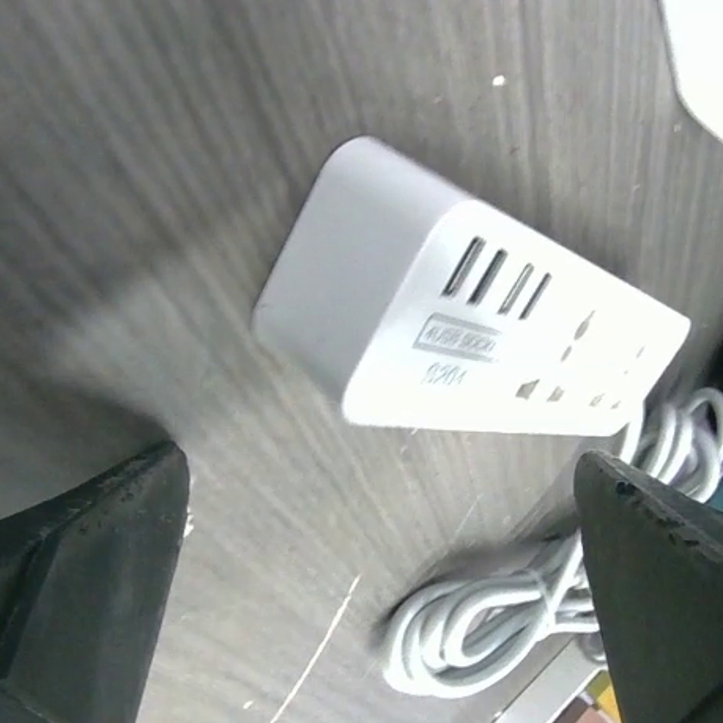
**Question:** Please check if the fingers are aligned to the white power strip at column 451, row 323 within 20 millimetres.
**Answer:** No.

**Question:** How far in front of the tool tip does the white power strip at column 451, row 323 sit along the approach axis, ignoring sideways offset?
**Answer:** 1.4 centimetres.

